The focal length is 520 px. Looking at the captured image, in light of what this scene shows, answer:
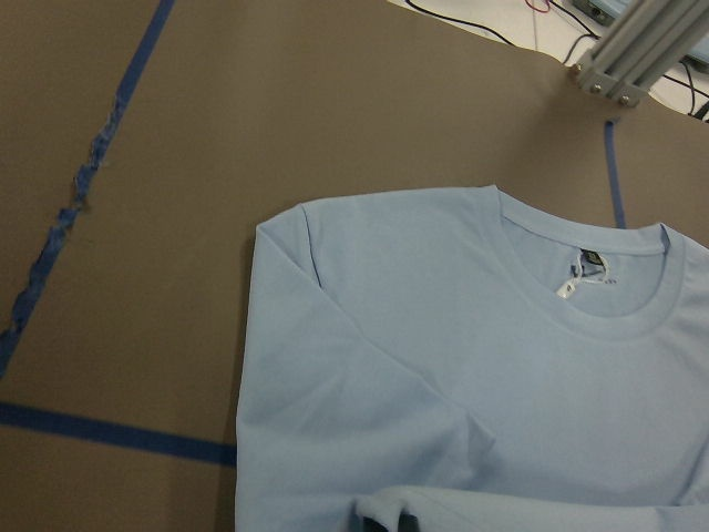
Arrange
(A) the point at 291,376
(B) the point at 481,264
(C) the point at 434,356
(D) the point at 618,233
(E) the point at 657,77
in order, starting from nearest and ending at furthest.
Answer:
(A) the point at 291,376, (C) the point at 434,356, (B) the point at 481,264, (D) the point at 618,233, (E) the point at 657,77

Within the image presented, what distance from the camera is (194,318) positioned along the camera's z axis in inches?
11.62

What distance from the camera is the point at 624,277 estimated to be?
1.335 ft

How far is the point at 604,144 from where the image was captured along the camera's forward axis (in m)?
0.47

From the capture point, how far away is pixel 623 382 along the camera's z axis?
1.187 feet

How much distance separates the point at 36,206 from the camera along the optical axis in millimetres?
297

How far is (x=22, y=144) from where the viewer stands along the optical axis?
0.31 m

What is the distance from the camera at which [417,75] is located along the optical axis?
0.44 m

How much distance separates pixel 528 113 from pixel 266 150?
0.808 ft

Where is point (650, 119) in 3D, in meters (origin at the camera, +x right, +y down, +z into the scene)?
(0.295, -0.149, 0.512)

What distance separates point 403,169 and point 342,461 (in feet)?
0.71

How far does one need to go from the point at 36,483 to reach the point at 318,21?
0.38 metres

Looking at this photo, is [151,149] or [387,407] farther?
[151,149]

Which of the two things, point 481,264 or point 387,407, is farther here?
point 481,264

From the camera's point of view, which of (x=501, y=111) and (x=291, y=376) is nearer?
(x=291, y=376)

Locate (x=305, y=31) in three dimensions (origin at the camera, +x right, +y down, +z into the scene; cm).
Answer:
(-4.1, -19.5, 42.4)

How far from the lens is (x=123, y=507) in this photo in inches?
9.66

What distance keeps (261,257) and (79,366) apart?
117 mm

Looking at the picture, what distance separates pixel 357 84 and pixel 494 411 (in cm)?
26.9

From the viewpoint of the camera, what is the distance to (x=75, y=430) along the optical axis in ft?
0.83

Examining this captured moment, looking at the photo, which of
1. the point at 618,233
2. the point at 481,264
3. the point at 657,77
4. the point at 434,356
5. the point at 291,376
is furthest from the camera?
the point at 657,77

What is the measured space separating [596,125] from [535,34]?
30.0 cm

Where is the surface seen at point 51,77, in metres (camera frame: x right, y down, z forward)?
(-0.199, -0.126, 0.337)
